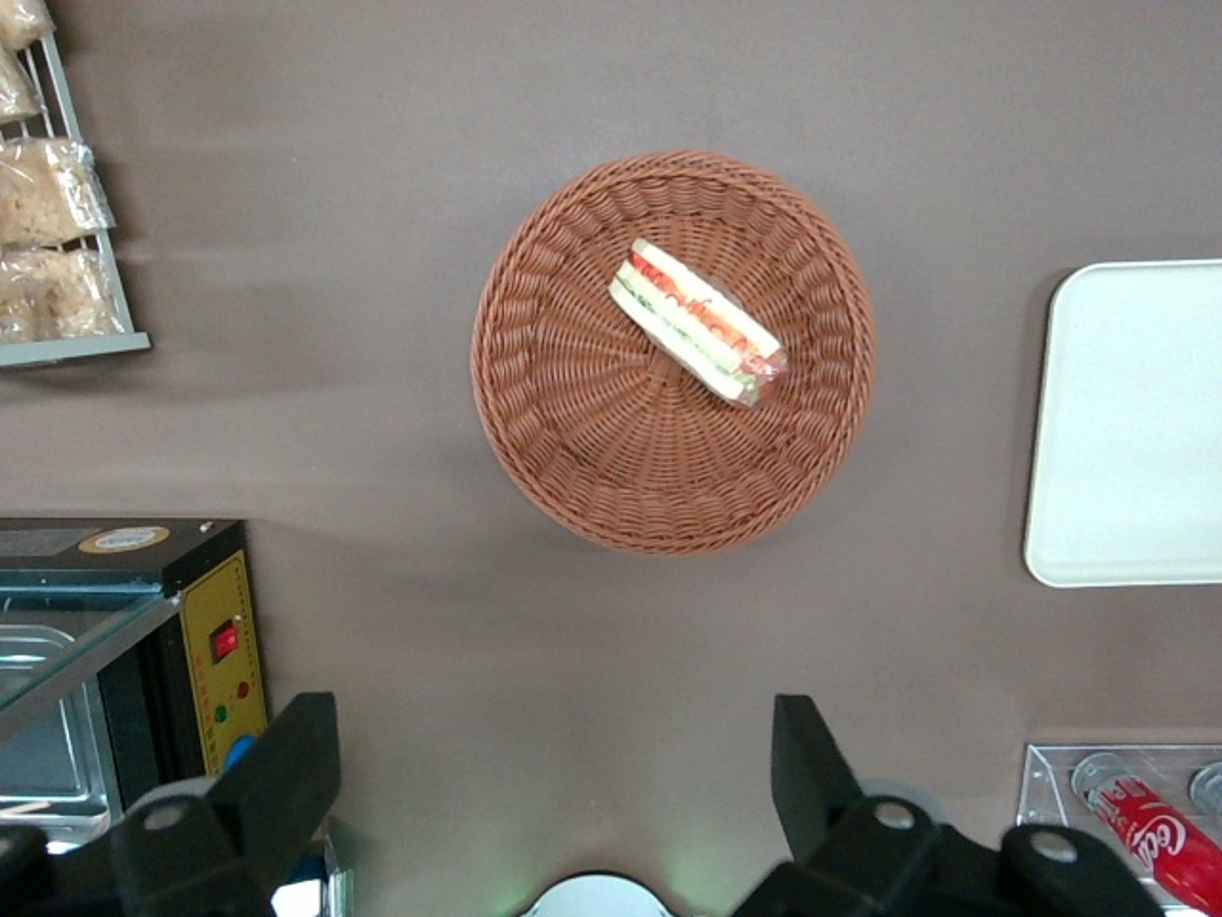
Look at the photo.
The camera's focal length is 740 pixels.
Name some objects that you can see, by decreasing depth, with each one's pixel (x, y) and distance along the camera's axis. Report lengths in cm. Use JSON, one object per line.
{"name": "white tray", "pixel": [1127, 478], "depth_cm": 60.8}
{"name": "brown wicker basket", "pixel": [602, 430], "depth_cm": 59.7}
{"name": "red cola bottle", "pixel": [1182, 860], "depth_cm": 56.2}
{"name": "packaged bread", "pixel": [71, 295], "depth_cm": 54.6}
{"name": "gray wire rack", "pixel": [42, 62], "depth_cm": 53.8}
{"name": "packaged bread", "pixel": [23, 316], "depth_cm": 53.4}
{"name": "packaged bread", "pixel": [50, 191], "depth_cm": 52.5}
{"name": "black yellow toaster oven", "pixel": [130, 665], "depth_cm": 52.1}
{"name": "packaged bread", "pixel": [695, 321], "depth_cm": 49.1}

